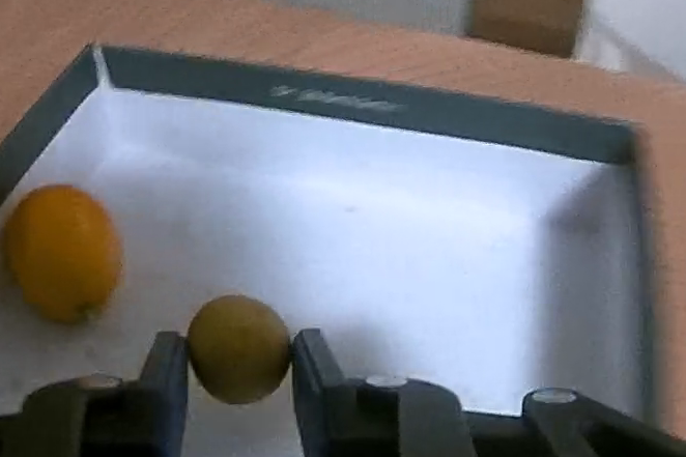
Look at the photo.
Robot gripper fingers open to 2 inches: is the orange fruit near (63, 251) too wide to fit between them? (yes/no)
No
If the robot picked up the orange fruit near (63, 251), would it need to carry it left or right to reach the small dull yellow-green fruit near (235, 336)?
Right
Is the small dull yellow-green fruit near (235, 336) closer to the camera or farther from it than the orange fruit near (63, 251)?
Closer
